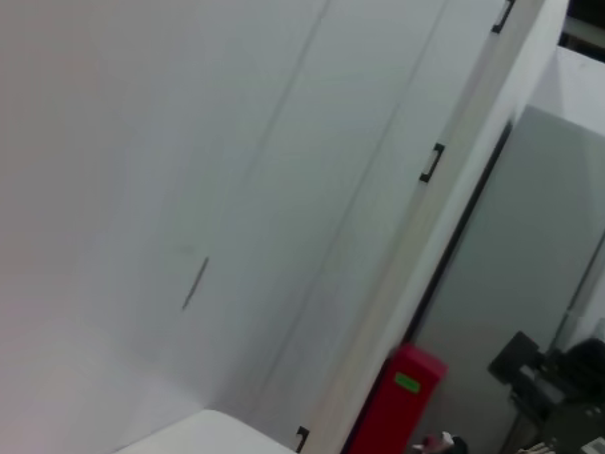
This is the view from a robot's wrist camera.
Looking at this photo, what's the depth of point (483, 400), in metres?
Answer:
I'd say 2.002 metres.
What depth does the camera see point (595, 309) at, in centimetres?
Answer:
209.9 centimetres.
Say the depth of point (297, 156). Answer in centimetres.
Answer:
That's 68.5 centimetres.
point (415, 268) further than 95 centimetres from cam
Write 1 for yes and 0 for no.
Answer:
1
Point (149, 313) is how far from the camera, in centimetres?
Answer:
I'd say 53.0 centimetres.
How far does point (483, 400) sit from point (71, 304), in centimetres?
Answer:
Around 171.9 centimetres.
